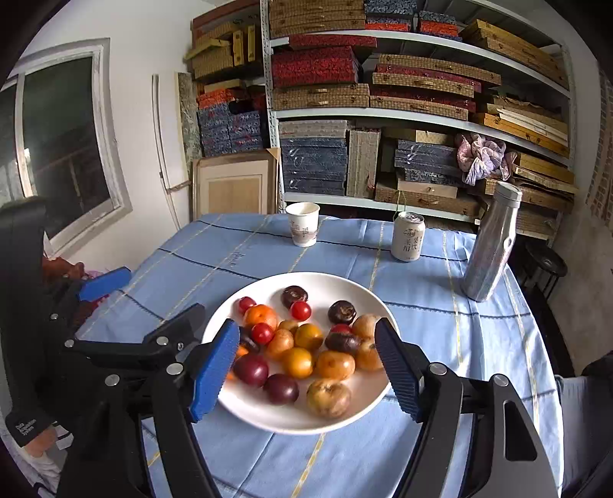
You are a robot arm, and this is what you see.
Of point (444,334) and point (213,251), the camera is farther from point (213,251).
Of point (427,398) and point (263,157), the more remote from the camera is point (263,157).
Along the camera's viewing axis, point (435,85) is 0.779 m out.
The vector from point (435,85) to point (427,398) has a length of 1.286 m.
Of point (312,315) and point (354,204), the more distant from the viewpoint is point (354,204).
